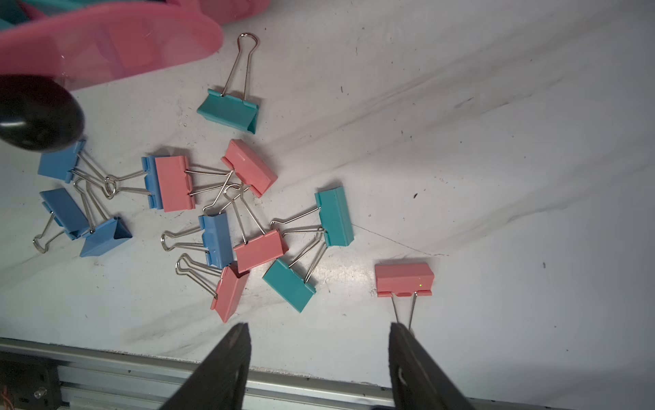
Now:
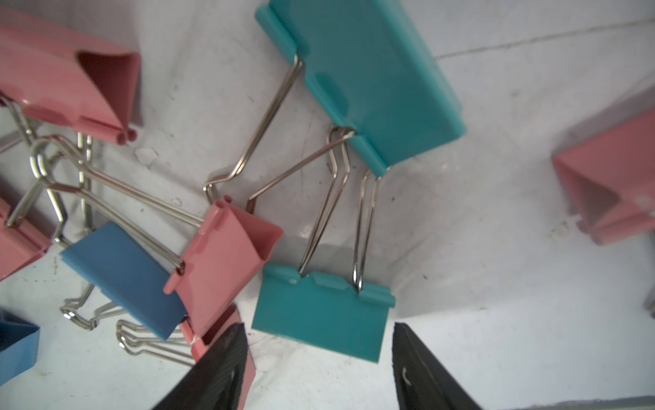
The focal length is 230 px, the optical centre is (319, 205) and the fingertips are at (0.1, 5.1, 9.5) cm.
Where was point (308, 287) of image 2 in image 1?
[288, 273]
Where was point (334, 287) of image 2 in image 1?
[297, 277]
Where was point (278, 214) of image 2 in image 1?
[290, 242]
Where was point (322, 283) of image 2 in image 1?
[294, 274]
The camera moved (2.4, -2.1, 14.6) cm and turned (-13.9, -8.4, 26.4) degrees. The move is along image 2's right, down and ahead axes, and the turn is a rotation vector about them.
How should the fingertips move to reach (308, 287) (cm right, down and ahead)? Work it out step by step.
In image 1: (288, 273)
Lens distortion: small
Without the rotation = (288, 273) rotated by (13.9, 8.4, -26.4) degrees = (341, 216)
Disparity in y = 216 - 287 = -71 px
Pixels from centre = 216 - 205 = 11 px
Depth = (focal length · move down - pixels from centre · move ahead) / disparity = (230 · (-2.1) - 11 · 14.6) / (-71) = (-483 - 160.6) / (-71) = -643.6 / (-71) = 9.1 cm
Right of the camera ≈ -0.4 cm
Down from the camera ≈ 3.0 cm
Offset = (right, down, depth) - fingertips = (-0.4, 3.0, 9.1) - (0.1, 5.1, 9.5) = (-0.5, -2.1, -0.4) cm
Between the fingers? no
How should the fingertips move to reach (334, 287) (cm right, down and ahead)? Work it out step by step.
In image 1: (297, 277)
Lens distortion: small
Without the rotation = (297, 277) rotated by (13.9, 8.4, -26.4) degrees = (351, 216)
Disparity in y = 216 - 287 = -71 px
Pixels from centre = 216 - 205 = 11 px
Depth = (focal length · move down - pixels from centre · move ahead) / disparity = (230 · (-2.1) - 11 · 14.6) / (-71) = (-483 - 160.6) / (-71) = -643.6 / (-71) = 9.1 cm
Right of the camera ≈ 0.6 cm
Down from the camera ≈ 3.0 cm
Offset = (right, down, depth) - fingertips = (0.6, 3.0, 9.1) - (0.1, 5.1, 9.5) = (0.5, -2.1, -0.4) cm
Between the fingers? no
